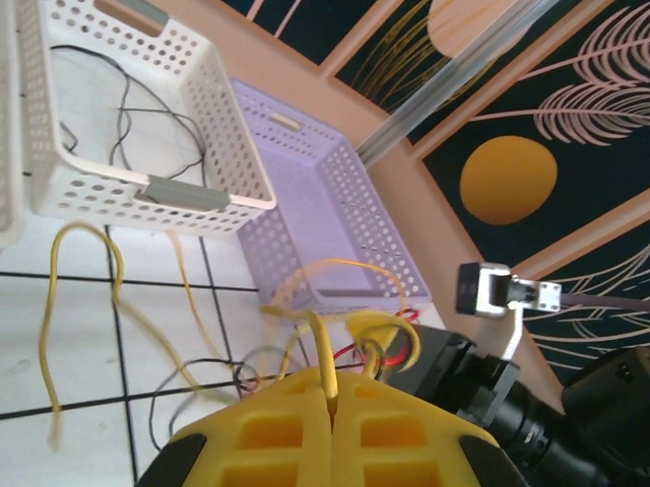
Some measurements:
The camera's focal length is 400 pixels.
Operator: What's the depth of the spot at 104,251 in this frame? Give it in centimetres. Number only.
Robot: 34.8
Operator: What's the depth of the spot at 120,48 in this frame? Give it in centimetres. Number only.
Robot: 49.7
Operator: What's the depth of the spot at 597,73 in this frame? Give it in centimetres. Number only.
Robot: 69.6
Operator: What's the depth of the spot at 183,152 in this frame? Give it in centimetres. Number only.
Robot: 49.4
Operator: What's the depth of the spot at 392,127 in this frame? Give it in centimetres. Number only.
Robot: 93.3
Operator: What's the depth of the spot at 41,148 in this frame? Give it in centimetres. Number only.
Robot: 29.8
